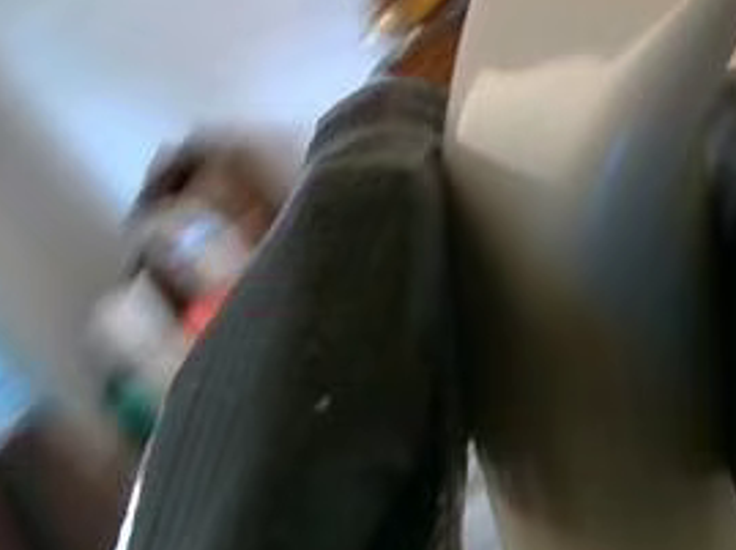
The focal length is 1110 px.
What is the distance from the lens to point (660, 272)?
0.07 metres

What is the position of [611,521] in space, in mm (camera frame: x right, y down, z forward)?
(18, 18, 82)

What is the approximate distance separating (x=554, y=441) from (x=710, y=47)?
0.099 feet

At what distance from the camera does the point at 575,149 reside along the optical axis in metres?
0.07

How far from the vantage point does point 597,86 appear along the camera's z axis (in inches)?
2.61

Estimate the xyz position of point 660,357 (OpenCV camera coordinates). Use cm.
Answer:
(2.0, 0.6, 7.4)

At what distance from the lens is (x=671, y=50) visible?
6.5 cm

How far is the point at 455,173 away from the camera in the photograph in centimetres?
7.4

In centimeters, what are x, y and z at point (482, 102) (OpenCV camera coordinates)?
(0.8, -1.1, 7.2)

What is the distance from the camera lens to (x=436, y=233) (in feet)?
0.23

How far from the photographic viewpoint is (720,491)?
80 mm

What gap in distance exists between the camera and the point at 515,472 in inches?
3.26

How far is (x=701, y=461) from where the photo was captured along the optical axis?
79 millimetres
